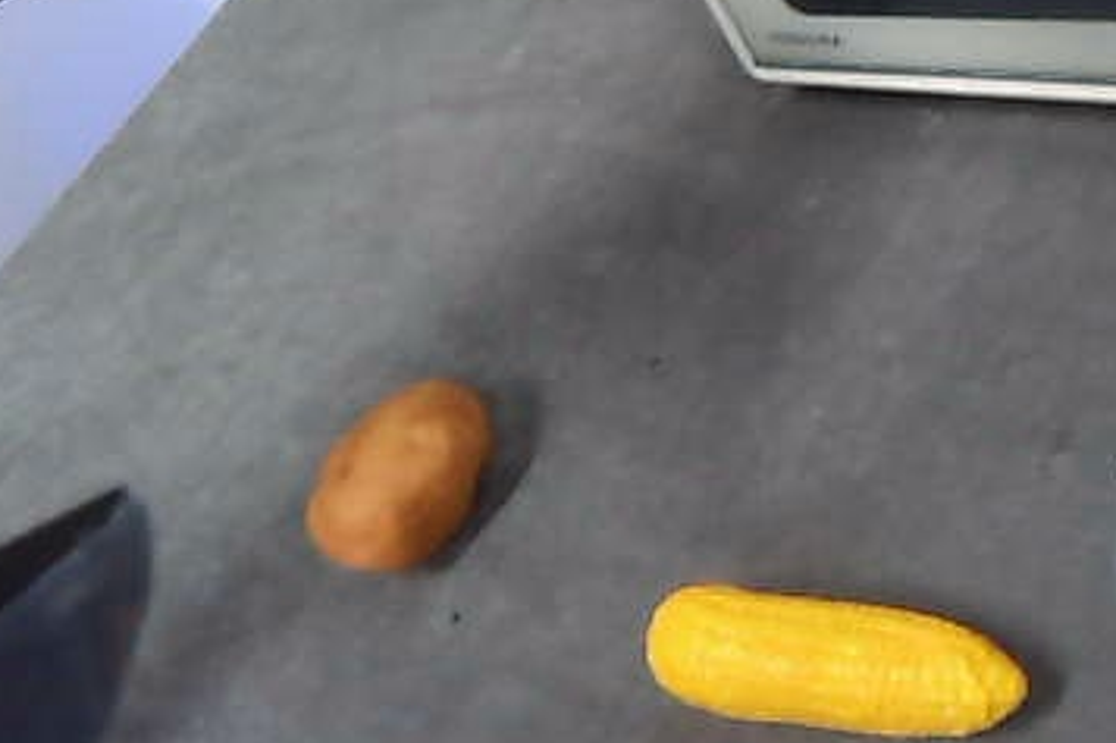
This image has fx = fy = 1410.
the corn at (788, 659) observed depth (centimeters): 47.2
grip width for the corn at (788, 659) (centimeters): 4.0
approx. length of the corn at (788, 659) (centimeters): 13.2
